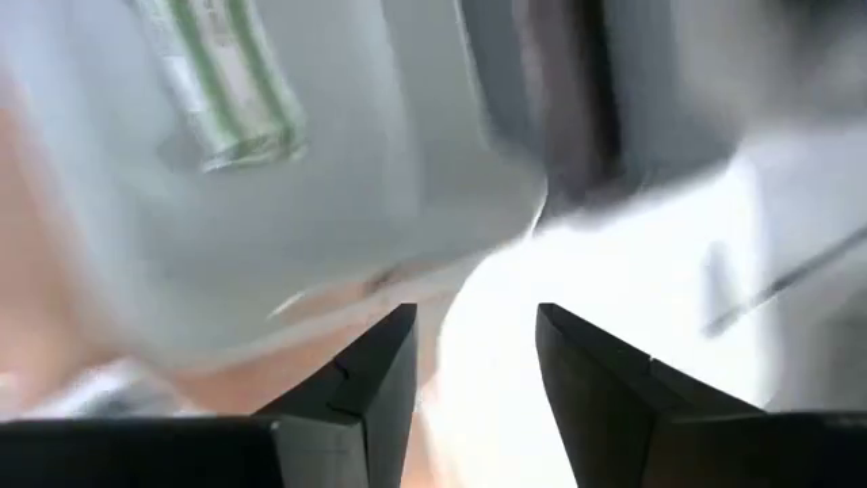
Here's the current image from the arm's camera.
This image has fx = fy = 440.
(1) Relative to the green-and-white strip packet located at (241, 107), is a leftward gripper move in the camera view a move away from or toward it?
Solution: toward
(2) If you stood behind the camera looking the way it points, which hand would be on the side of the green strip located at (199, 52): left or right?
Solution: left
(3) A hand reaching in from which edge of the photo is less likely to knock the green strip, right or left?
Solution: right
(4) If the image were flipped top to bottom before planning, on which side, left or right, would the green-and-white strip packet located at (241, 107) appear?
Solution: left
